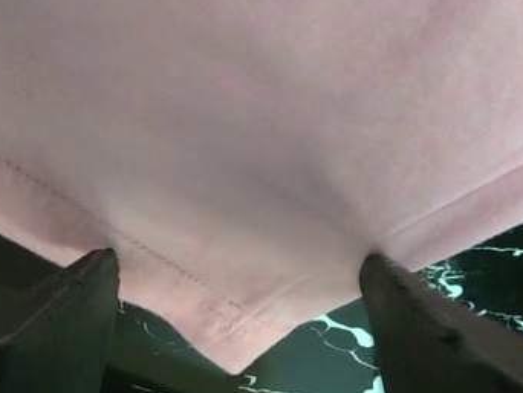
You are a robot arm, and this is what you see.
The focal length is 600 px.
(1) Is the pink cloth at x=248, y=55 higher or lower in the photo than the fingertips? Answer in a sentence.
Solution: The pink cloth at x=248, y=55 is higher in the photo.
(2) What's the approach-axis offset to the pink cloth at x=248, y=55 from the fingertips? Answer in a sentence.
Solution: Only counting the approach direction, the pink cloth at x=248, y=55 is forward of the fingertip plane by 0.7 centimeters.
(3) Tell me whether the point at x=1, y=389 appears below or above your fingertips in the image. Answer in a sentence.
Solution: In the image, the point at x=1, y=389 is below the fingertips.
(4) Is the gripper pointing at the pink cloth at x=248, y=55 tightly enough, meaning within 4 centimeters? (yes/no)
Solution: No
